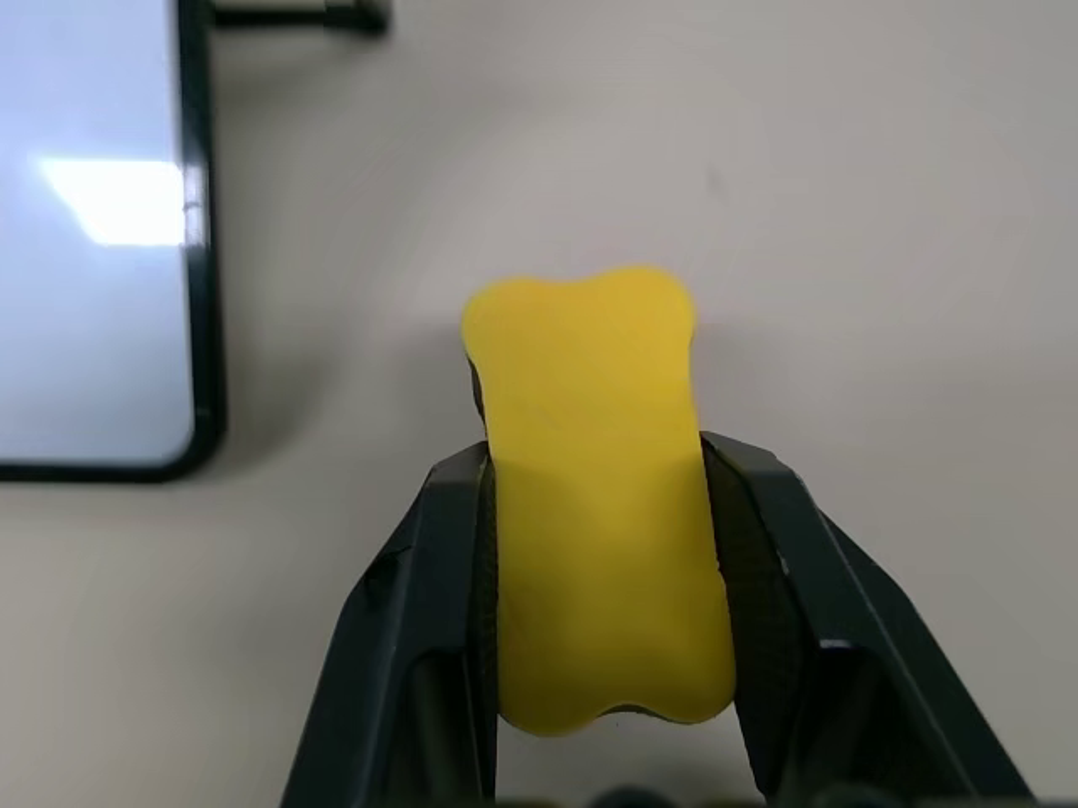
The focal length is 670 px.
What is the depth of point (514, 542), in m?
0.08
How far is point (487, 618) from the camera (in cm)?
6.9
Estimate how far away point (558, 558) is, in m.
0.08
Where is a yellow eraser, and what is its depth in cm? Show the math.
Location: (612, 590)
Edge pixels: (577, 282), (619, 708)
Apparent span = sqrt((619 - 577)^2 + (708 - 282)^2) = 428 px
True span ≈ 5.7 cm
Depth = focal length * true span / apparent span = 670 * 5.7 / 428 = 8.9 cm
